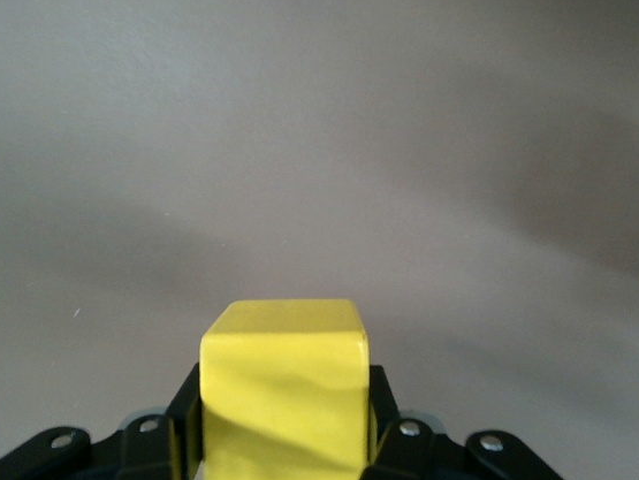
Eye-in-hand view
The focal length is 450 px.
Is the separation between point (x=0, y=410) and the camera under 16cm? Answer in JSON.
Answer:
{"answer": false}
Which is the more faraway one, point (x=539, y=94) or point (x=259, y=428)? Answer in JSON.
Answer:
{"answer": "point (x=539, y=94)"}
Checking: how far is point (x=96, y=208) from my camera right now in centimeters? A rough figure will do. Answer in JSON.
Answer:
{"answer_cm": 32}
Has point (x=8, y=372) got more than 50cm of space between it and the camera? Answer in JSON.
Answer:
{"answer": false}
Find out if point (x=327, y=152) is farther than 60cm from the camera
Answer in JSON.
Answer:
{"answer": false}
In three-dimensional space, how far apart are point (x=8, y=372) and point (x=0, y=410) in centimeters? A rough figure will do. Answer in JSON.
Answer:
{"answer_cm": 3}
